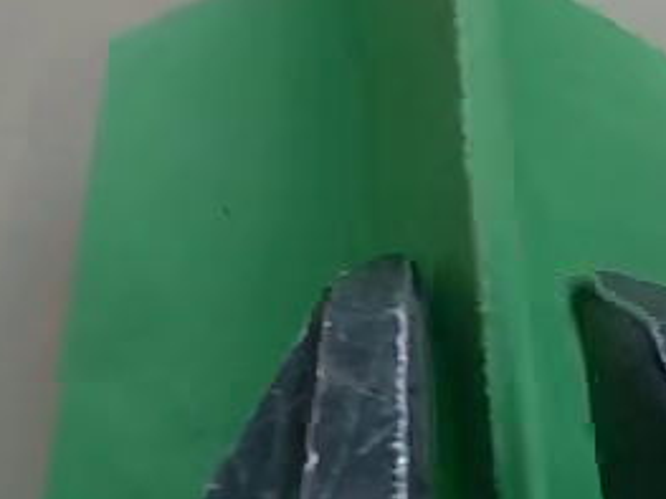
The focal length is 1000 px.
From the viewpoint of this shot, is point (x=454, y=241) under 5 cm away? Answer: No
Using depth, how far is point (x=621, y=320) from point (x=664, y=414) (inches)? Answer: 0.5 in
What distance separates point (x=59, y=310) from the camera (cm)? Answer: 11.3 cm
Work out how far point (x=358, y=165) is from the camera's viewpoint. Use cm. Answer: 12.3 cm
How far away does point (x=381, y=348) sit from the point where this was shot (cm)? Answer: 7.0 cm
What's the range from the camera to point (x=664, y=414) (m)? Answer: 0.067 m
